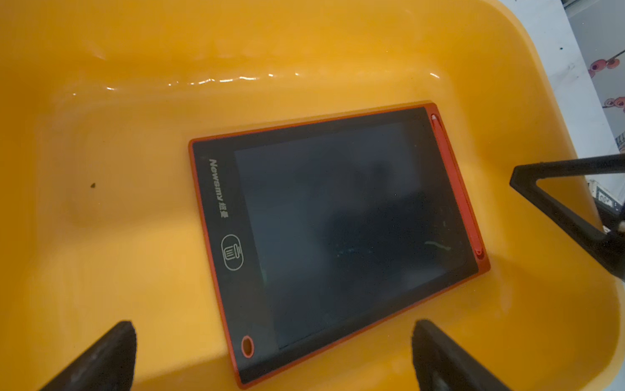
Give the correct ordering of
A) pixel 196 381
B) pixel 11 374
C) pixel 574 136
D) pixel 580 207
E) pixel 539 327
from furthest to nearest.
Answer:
pixel 574 136 → pixel 539 327 → pixel 580 207 → pixel 196 381 → pixel 11 374

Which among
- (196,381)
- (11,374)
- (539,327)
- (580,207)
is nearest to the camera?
(11,374)

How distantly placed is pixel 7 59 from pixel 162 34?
0.235 feet

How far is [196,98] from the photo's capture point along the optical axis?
177 mm

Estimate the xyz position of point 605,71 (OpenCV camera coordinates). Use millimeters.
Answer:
(413, -167, 450)

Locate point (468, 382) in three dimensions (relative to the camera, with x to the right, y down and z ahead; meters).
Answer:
(0.037, 0.042, 0.077)

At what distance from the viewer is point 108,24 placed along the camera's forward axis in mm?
127

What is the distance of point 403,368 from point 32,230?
0.789 ft

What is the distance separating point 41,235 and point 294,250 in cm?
14.1

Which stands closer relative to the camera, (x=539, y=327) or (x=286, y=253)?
(x=286, y=253)

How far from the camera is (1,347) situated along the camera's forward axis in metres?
0.107

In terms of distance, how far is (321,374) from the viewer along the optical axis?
0.620 feet

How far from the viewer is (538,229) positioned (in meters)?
0.233

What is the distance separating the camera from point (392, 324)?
21.6cm

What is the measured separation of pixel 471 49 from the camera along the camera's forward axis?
230 mm

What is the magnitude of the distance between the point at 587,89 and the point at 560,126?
250mm

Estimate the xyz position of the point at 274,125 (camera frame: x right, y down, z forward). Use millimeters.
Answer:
(-28, -47, 198)

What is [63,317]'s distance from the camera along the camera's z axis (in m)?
0.133

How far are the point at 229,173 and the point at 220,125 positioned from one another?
32 mm

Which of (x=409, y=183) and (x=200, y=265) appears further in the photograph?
(x=409, y=183)

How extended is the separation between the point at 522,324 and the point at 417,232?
0.323ft

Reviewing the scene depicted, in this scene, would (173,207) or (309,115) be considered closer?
(173,207)

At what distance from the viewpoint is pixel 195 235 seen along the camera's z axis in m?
0.167
